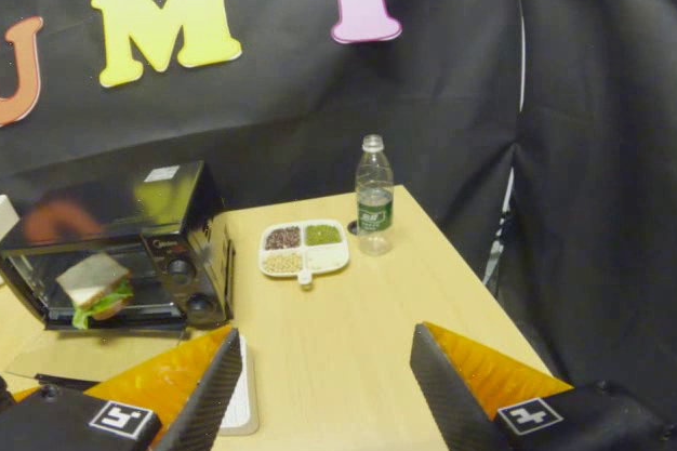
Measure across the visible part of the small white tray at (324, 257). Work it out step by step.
Physical span ≈ 15.9 cm
Edge pixels: (259, 252), (348, 252)
Apparent span = 348 − 259 = 89 px
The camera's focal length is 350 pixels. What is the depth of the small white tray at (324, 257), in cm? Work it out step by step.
Distance from the camera = focal length × physical span ÷ apparent span = 350 × 15.9 ÷ 89 = 62.5 cm
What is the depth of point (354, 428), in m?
0.297
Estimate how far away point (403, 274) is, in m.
0.527
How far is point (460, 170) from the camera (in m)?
0.849
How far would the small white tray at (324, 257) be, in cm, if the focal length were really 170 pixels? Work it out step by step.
Distance from the camera = focal length × physical span ÷ apparent span = 170 × 15.9 ÷ 89 = 30.4 cm
